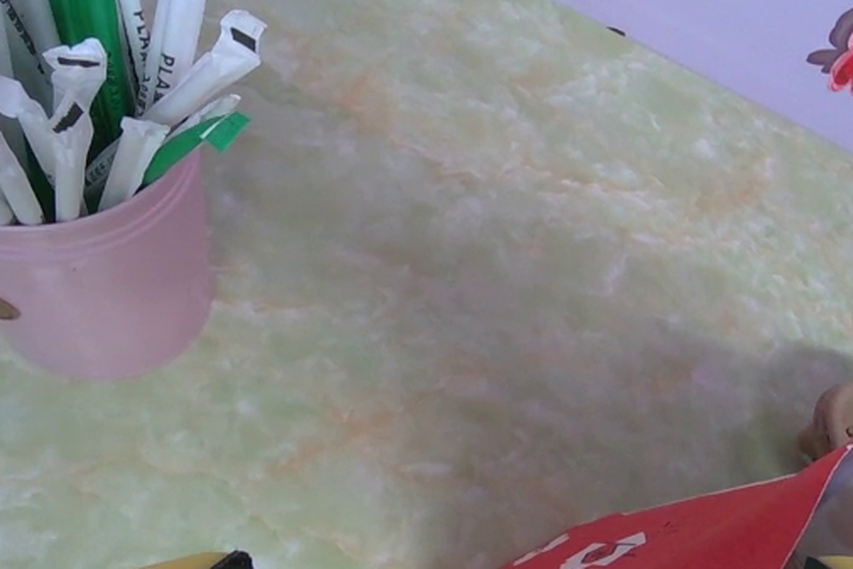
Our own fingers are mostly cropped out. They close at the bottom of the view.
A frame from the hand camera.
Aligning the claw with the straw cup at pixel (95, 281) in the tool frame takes 16.8 cm to the left and 3.2 cm down.
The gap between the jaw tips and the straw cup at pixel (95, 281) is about 23.5 cm.
